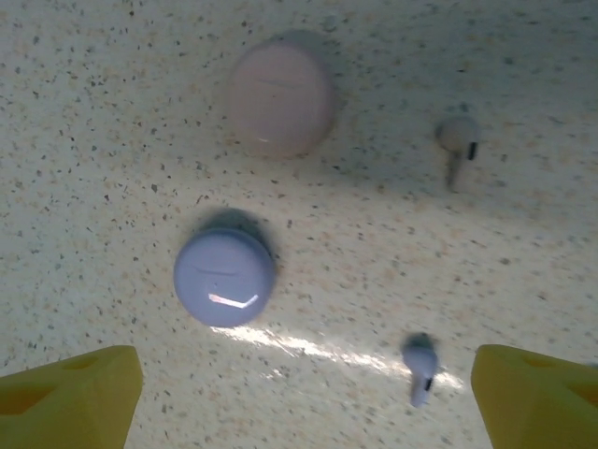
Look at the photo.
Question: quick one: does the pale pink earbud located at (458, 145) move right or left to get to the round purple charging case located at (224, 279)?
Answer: left

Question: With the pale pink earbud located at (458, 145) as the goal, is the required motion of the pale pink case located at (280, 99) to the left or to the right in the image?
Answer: right

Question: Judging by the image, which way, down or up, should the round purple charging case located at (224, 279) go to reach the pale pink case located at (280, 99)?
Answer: up

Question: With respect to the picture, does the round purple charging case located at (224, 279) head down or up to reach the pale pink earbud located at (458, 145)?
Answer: up

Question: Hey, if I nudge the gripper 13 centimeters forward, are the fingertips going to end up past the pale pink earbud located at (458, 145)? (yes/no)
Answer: yes

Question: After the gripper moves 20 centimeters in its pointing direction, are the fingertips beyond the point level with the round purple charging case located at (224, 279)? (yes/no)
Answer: yes

